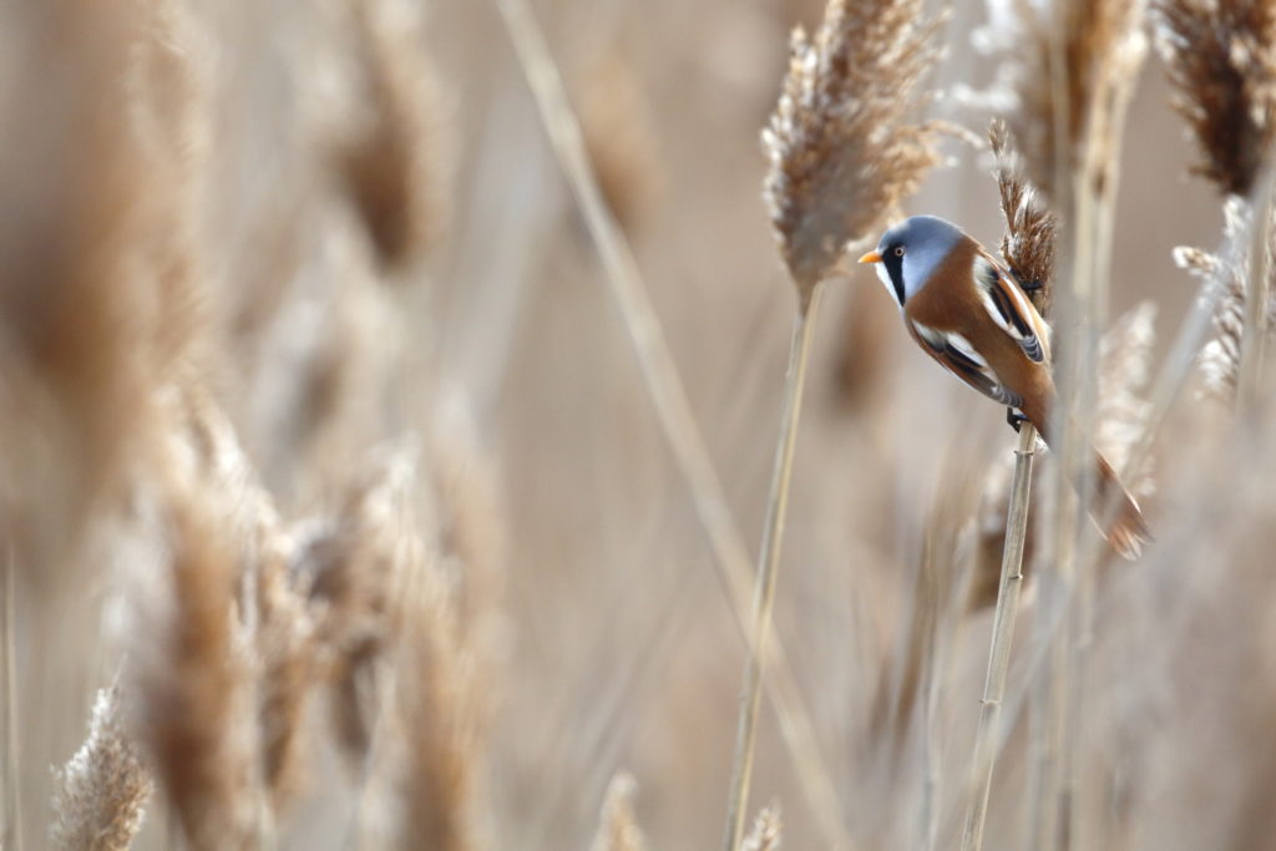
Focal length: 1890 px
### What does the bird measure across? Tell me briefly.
4.2 centimeters, roughly.

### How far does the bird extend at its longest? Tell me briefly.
13.6 centimeters, roughly.

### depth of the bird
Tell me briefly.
Somewhere near 63.7 centimeters.

